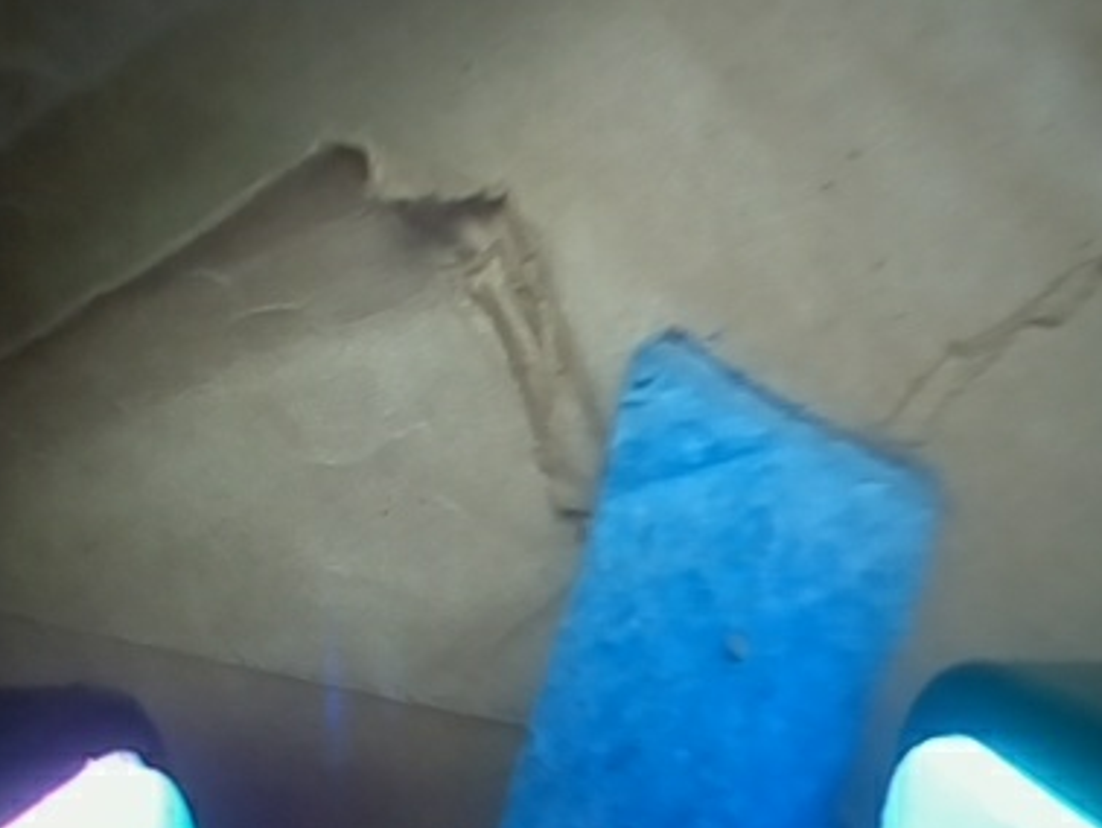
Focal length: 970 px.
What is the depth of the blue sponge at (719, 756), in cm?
7.4
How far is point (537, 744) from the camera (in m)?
0.08
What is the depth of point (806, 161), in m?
0.10
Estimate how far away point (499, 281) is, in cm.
10.3
